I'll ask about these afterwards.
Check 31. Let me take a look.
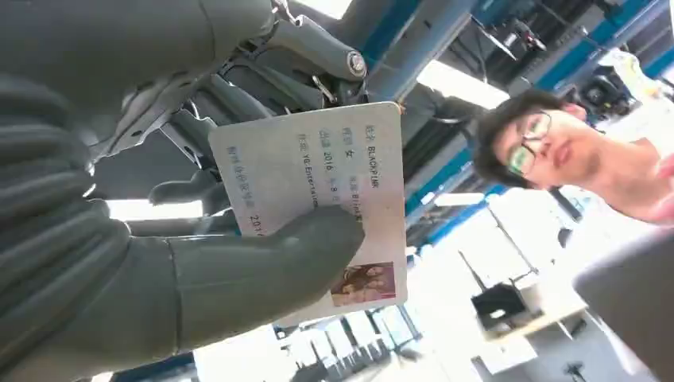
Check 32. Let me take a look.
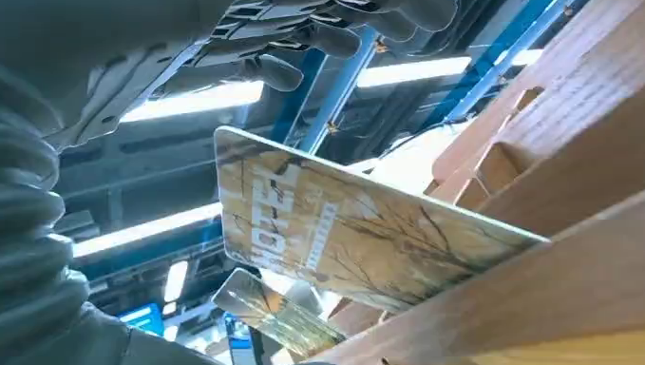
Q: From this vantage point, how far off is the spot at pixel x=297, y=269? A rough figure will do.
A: From the viewpoint of this photo, the spot at pixel x=297, y=269 is 11cm away.
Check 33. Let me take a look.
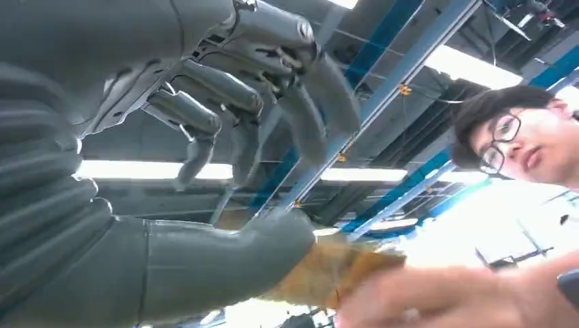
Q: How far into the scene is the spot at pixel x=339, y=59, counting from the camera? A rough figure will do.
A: The spot at pixel x=339, y=59 appears at a camera distance of 241cm.
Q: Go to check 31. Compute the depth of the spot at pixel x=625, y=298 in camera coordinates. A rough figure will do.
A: As far as I can tell, the spot at pixel x=625, y=298 is 16cm from the camera.
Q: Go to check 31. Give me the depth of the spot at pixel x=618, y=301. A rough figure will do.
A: The estimated depth of the spot at pixel x=618, y=301 from the camera is 17cm.
